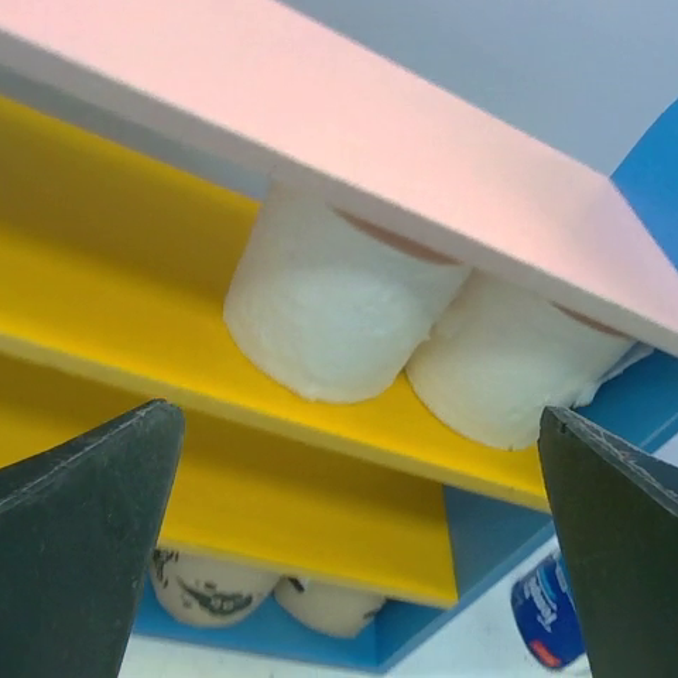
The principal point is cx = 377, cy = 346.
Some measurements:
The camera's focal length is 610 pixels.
<question>Determine the vector, in centimetres, from the camera's origin to the plain white roll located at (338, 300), with components along x right, y up, z backward.</question>
<answer>(-1.9, 2.2, -28.8)</answer>
